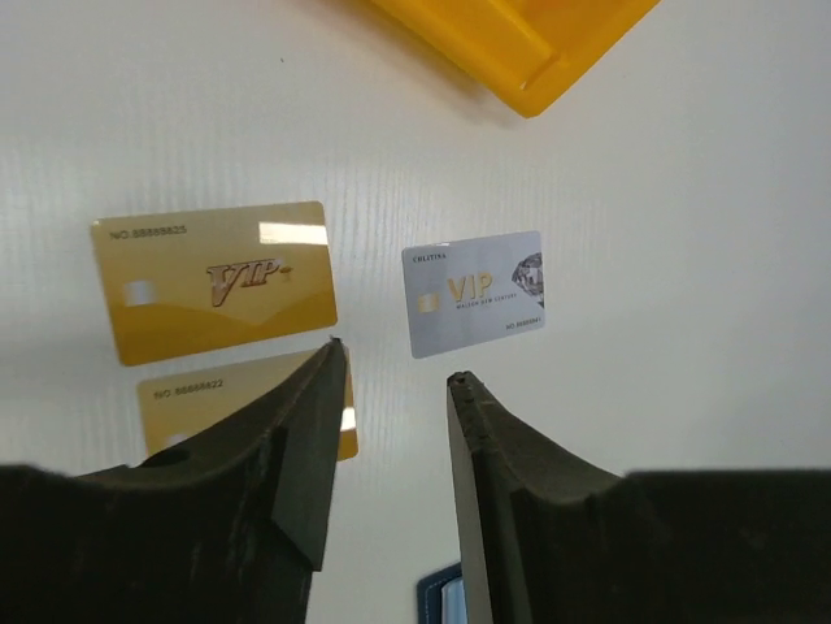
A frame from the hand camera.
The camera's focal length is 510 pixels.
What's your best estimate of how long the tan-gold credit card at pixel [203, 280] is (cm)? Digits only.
8.5
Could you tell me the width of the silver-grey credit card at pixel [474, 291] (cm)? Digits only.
5.4
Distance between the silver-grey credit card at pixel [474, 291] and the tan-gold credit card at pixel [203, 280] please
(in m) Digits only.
0.129
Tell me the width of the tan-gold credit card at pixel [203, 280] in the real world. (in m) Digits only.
0.053
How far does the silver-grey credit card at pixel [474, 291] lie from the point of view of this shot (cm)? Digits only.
25.9
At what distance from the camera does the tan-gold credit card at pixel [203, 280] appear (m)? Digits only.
0.195
